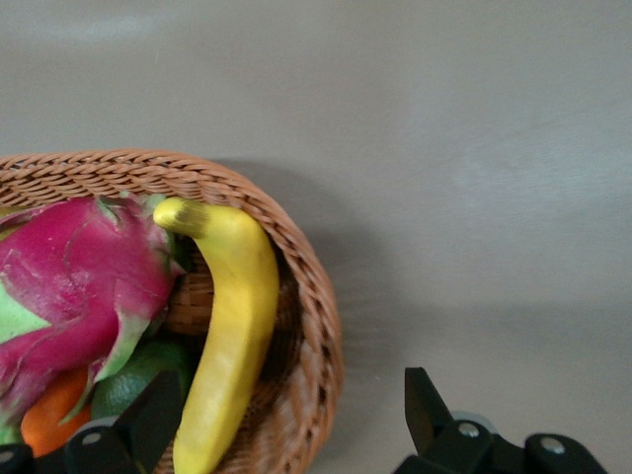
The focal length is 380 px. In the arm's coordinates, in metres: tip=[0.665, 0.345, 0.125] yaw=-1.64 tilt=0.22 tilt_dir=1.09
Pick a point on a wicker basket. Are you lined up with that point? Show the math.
Wicker basket: pixel (286, 427)
Going straight down, the gripper lands at: (319, 338)
Offset right in the image ≈ -0.025 m
Offset up in the image ≈ -0.063 m
Image right, in the arm's axes = (cos(yaw), sin(yaw)) = (cos(-1.64), sin(-1.64)) = (-0.069, -0.998)
Image up, in the arm's axes = (-sin(yaw), cos(yaw)) = (0.998, -0.069)
Move = offset right * image right + offset up * image up = -0.025 * (-0.069, -0.998) + (-0.063) * (0.998, -0.069) = (-0.061, 0.029) m
Target = tip + move = (0.665, 0.345) + (-0.061, 0.029) = (0.604, 0.374) m
Length of the move = sqrt((-0.061)^2 + 0.029^2) = 0.068 m
Lined up (within 0.02 m)? 0.068 >= 0.02, so no
